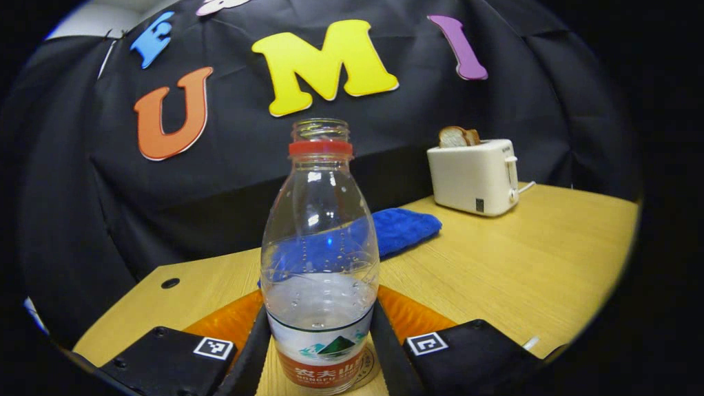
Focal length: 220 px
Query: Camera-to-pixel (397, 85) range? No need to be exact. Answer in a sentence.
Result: Pixel (397, 85) lies at roughly 494 millimeters from the camera.
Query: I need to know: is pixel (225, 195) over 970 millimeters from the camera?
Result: no
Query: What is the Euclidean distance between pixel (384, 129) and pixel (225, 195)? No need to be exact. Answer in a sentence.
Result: Measured in 3D, the distance from pixel (384, 129) to pixel (225, 195) is 428 millimeters.
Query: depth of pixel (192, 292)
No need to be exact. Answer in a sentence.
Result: Along the camera's viewing axis, pixel (192, 292) is 286 millimeters out.
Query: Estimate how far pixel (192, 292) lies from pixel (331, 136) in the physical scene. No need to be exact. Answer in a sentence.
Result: Measured point to point, pixel (331, 136) and pixel (192, 292) are 408 millimeters apart.
